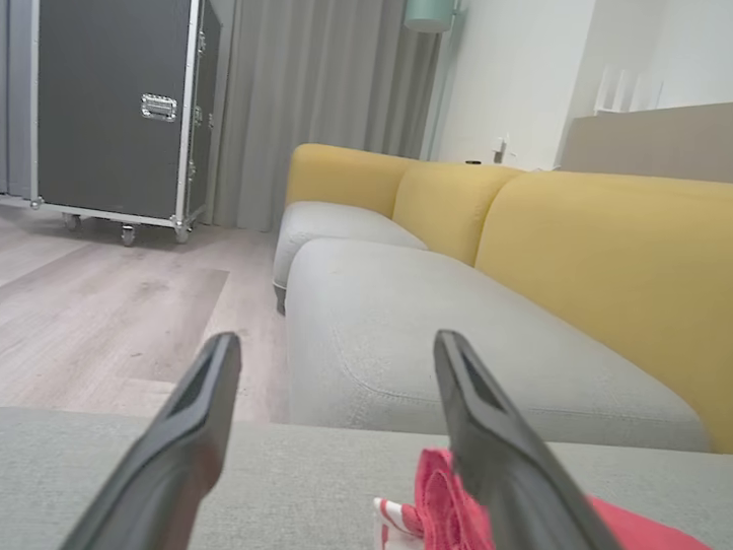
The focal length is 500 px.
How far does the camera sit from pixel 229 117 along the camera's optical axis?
132.38 inches

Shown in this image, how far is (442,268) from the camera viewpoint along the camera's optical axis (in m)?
1.33

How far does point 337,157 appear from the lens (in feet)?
9.09

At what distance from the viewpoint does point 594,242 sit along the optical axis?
1.13 metres

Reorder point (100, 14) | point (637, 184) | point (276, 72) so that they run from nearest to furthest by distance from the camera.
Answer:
point (637, 184)
point (100, 14)
point (276, 72)

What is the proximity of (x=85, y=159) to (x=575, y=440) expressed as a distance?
2.41 metres

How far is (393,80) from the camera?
138.20 inches

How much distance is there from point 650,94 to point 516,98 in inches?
22.88

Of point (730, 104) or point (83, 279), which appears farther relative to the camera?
point (83, 279)

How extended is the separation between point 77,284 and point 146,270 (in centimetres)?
34.2

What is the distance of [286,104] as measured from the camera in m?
3.41

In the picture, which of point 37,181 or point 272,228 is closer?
point 37,181

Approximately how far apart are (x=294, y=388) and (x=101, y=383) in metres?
0.56

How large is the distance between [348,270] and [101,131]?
5.815 feet

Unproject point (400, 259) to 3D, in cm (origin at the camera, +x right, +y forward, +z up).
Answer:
(8.8, 133.0, 4.1)

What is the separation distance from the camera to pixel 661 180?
3.554ft

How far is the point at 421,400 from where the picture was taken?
0.61 metres

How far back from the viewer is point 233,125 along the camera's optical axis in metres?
3.38

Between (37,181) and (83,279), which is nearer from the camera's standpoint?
(83,279)

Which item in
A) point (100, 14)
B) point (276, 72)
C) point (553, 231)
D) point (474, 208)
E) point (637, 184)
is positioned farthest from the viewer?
point (276, 72)

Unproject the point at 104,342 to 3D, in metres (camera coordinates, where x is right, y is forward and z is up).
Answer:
(-0.732, 1.328, -0.187)

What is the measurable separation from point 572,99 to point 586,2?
1.114 feet

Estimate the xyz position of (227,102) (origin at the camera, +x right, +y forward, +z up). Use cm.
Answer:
(-93.5, 334.0, 115.2)
